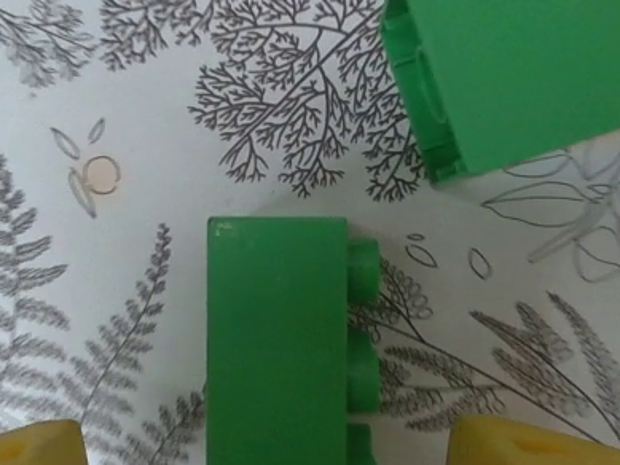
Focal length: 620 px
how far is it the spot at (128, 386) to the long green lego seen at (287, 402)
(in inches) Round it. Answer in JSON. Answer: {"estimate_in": 2}
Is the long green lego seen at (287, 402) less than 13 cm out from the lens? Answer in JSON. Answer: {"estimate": true}
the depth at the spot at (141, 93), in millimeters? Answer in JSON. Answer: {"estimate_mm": 116}
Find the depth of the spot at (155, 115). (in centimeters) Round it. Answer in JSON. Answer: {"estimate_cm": 12}
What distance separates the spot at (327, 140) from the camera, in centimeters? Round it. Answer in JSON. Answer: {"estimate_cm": 12}
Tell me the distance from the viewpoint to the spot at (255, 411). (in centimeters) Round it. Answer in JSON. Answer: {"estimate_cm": 9}
